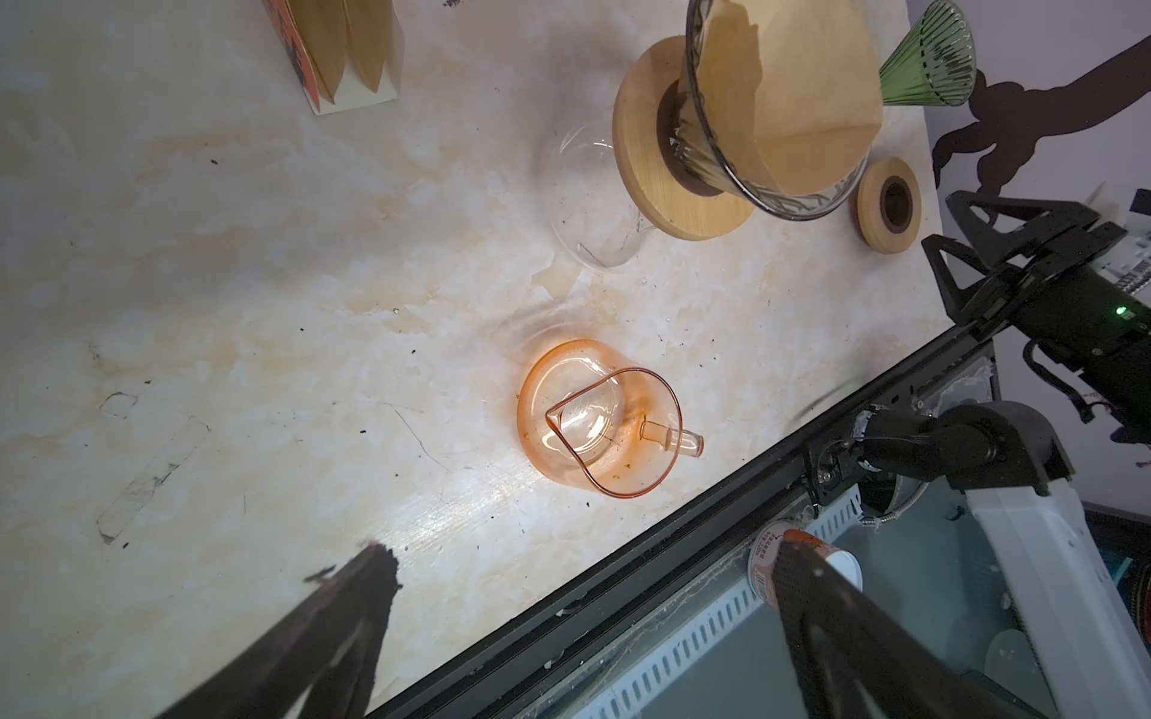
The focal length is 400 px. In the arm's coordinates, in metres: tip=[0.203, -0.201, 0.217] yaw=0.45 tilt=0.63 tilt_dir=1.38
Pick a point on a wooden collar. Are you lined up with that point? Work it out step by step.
Wooden collar: pixel (648, 156)
Spot straight below the gripper: (461, 427)
Offset right in the image ≈ 0.076 m
Offset up in the image ≈ 0.142 m
Image right, in the arm's axes = (cos(yaw), sin(yaw)) = (cos(0.45), sin(0.45)) = (0.900, 0.435)
Image up, in the arm's axes = (-sin(yaw), cos(yaw)) = (-0.435, 0.900)
Move = offset right × image right + offset up × image up = 0.076 × (0.900, 0.435) + 0.142 × (-0.435, 0.900) = (0.007, 0.161) m
Target = tip + move = (0.203, -0.201) + (0.007, 0.161) = (0.210, -0.040) m
Length of the move = √(0.007² + 0.161²) = 0.161 m
Lined up (within 0.02 m)? 0.161 ≥ 0.02, so no
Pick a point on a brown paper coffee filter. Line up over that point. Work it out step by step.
Brown paper coffee filter: pixel (804, 93)
Spot straight below the gripper: (461, 427)
Offset right in the image ≈ 0.139 m
Offset up in the image ≈ 0.165 m
Image right, in the arm's axes = (cos(yaw), sin(yaw)) = (cos(0.45), sin(0.45)) = (0.900, 0.435)
Image up, in the arm's axes = (-sin(yaw), cos(yaw)) = (-0.435, 0.900)
Move = offset right × image right + offset up × image up = 0.139 × (0.900, 0.435) + 0.165 × (-0.435, 0.900) = (0.053, 0.209) m
Target = tip + move = (0.203, -0.201) + (0.053, 0.209) = (0.256, 0.008) m
Length of the move = √(0.053² + 0.209²) = 0.216 m
Lined up to begin with (within 0.02 m)? 0.216 ≥ 0.02, so no
